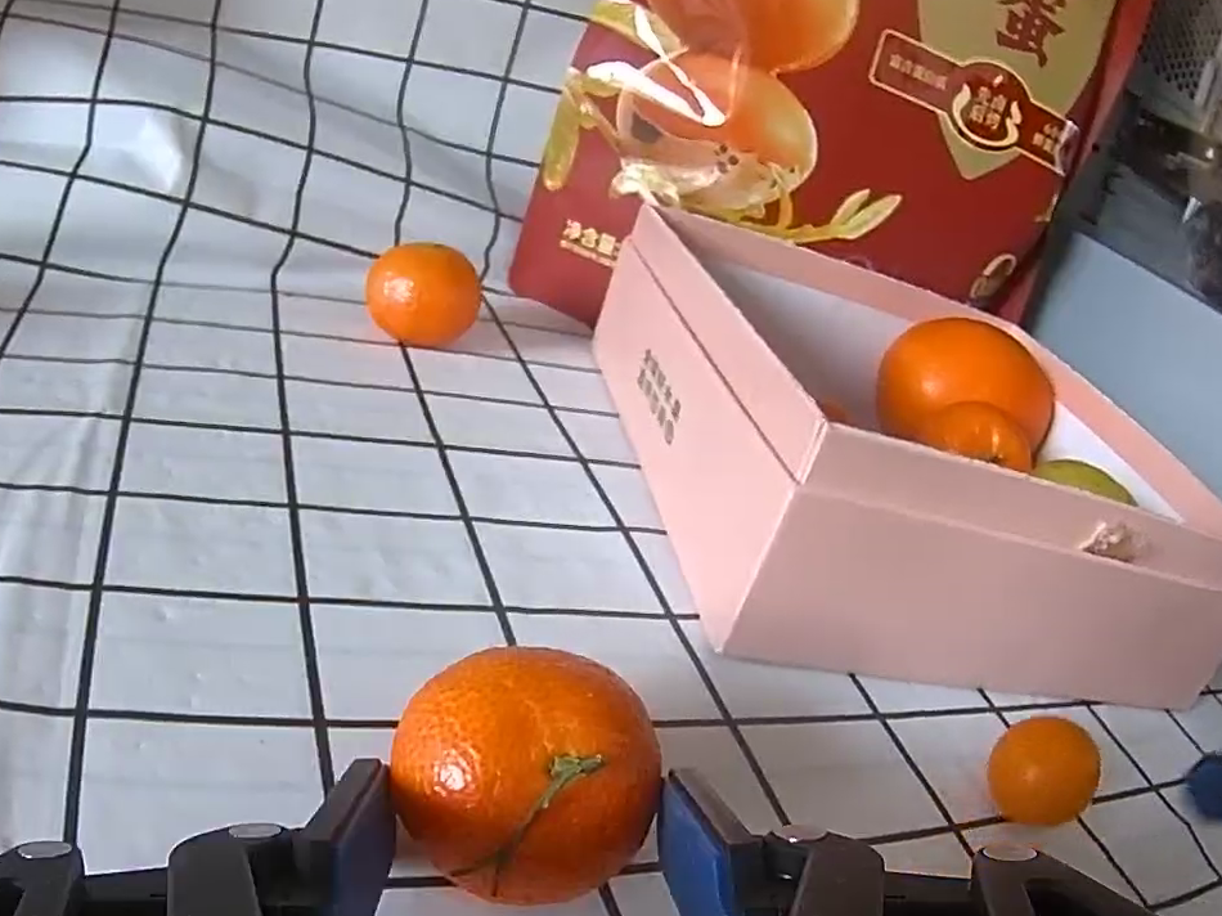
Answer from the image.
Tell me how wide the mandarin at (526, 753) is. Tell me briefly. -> Maybe 0.040 m.
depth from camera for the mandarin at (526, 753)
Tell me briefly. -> Estimated at 0.134 m.
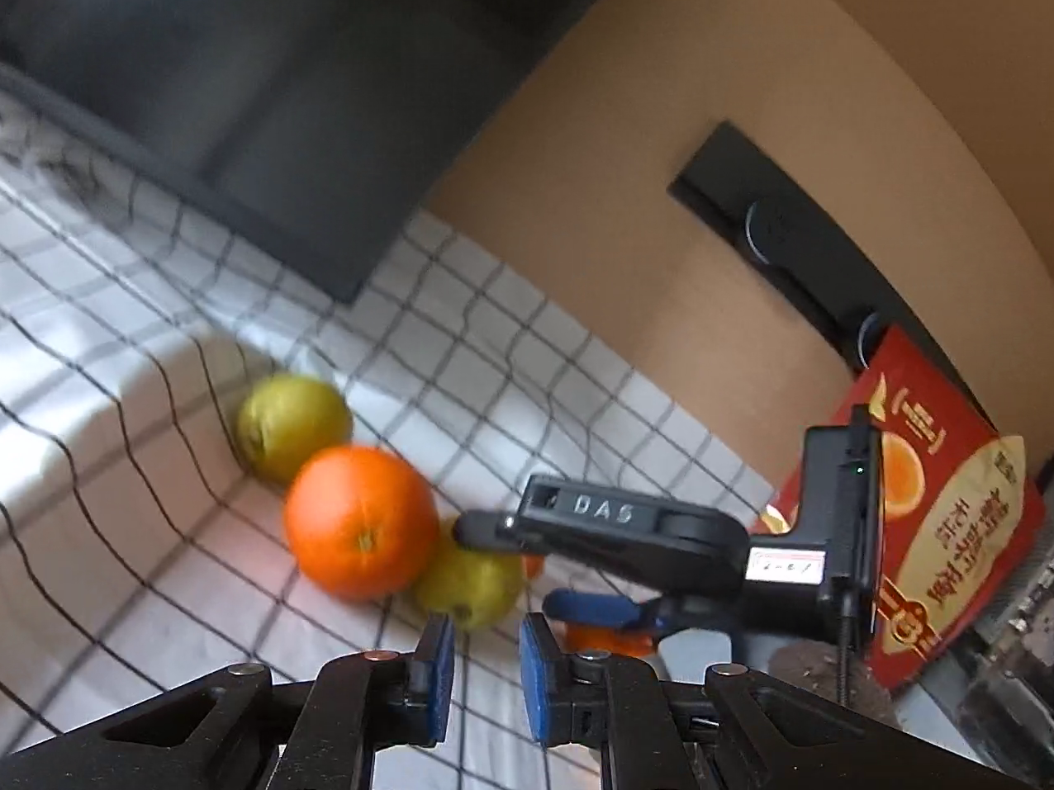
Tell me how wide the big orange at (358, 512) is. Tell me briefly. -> Maybe 0.066 m.
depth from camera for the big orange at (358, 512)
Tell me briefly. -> Estimated at 0.246 m.
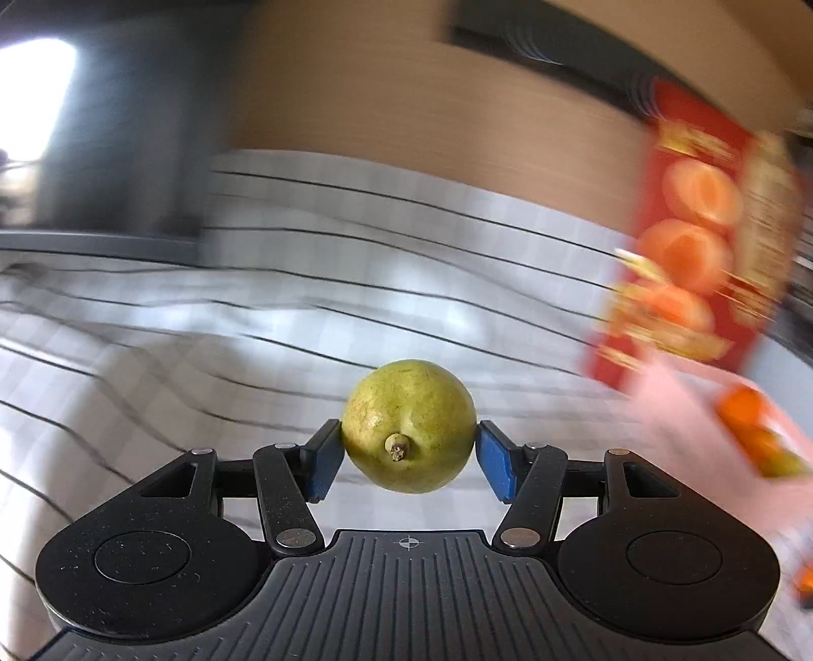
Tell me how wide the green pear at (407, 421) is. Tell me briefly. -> Maybe 0.049 m.
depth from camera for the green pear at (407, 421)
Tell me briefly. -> Estimated at 0.127 m.
